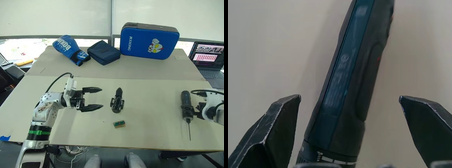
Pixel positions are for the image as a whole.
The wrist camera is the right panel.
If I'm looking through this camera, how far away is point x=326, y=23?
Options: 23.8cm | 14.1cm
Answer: 14.1cm
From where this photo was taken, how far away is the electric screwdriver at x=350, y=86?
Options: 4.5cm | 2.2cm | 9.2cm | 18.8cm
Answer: 9.2cm
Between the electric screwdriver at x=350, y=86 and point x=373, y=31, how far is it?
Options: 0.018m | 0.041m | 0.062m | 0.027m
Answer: 0.041m
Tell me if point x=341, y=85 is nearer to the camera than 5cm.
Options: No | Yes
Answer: No
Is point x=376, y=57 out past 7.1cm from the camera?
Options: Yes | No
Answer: Yes
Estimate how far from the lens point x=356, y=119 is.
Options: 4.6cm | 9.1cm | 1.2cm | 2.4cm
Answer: 9.1cm
